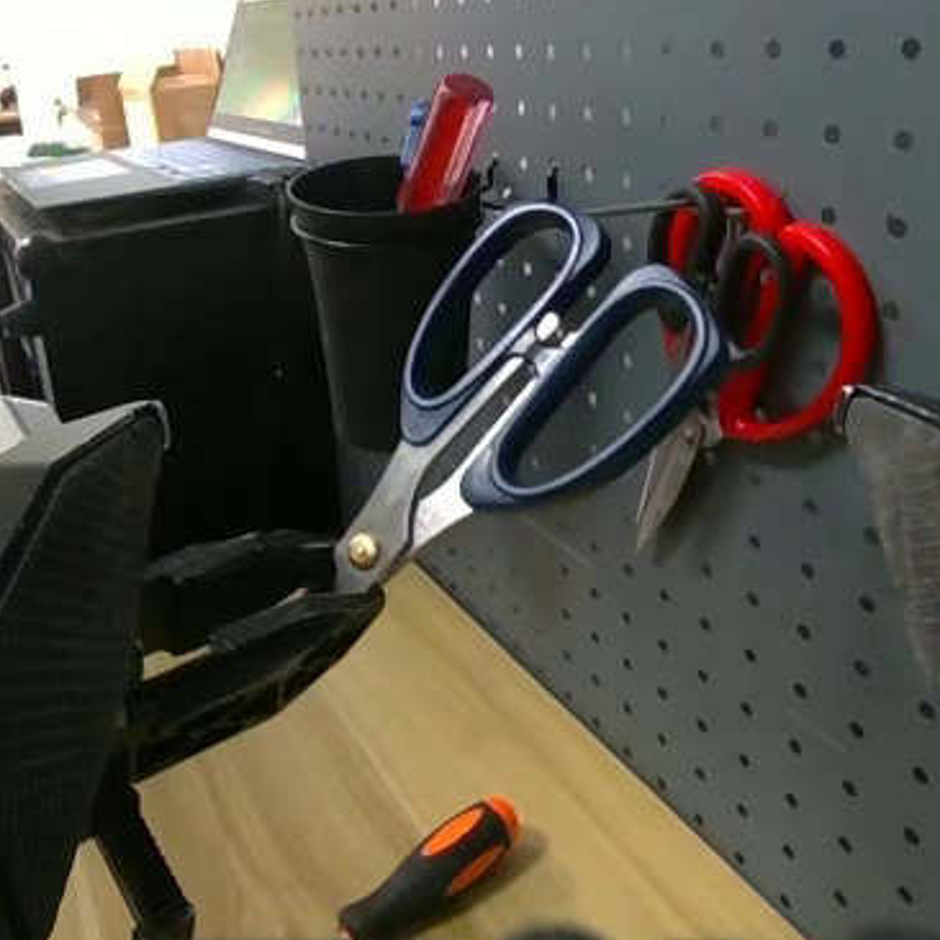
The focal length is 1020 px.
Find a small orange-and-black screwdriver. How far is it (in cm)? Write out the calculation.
Location: (430, 879)
Edge pixels: (411, 848), (453, 903)
Span in pixels = √((453 - 411)² + (903 - 848)²) = 69 px
Real span ≈ 2.6 cm
Distance from the camera = focal length · real span / span in pixels = 1020 · 2.6 / 69 = 38.4 cm
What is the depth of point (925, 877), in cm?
31.1
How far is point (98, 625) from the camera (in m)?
0.085
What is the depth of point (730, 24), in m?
0.324
